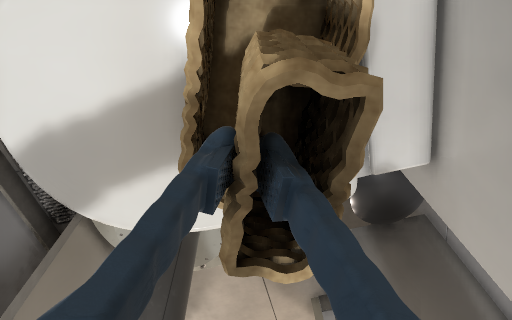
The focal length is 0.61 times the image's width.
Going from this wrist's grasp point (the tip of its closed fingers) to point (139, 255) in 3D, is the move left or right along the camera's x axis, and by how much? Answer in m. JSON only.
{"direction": "left", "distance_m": 0.027}

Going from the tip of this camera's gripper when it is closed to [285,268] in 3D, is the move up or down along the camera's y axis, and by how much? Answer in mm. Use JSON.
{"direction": "down", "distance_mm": 64}

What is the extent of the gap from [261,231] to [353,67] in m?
0.12

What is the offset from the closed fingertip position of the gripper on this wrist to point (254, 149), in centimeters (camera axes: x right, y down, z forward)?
(0.5, -0.2, -3.9)

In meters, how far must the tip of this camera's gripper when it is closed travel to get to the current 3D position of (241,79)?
0.04

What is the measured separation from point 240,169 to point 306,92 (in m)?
0.10

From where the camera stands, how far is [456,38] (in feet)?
1.11

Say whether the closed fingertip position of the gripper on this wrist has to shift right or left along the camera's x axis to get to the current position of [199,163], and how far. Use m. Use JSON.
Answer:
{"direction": "left", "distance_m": 0.019}

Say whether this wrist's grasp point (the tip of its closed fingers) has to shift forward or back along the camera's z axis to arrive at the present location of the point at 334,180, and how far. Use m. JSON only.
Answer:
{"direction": "back", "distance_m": 0.030}

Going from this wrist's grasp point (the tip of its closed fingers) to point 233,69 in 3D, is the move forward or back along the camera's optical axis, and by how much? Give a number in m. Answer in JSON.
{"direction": "forward", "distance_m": 0.161}

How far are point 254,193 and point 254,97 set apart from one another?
0.12m

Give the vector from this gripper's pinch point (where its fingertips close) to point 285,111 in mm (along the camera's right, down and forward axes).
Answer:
(27, -32, 52)

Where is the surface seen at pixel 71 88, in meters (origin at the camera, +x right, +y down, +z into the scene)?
(-0.201, -0.078, 0.345)

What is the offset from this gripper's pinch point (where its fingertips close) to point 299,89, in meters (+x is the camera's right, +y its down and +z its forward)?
(0.036, -0.046, 0.044)

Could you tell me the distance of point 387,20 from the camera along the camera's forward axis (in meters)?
0.35

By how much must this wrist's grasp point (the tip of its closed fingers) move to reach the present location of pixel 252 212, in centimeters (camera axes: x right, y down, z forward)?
(0.3, 3.9, 4.2)

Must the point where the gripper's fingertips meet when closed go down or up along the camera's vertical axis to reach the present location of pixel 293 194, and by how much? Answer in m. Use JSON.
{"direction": "down", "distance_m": 0.018}

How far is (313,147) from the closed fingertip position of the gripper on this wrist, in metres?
0.04

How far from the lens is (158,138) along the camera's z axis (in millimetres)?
377

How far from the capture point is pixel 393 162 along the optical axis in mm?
441
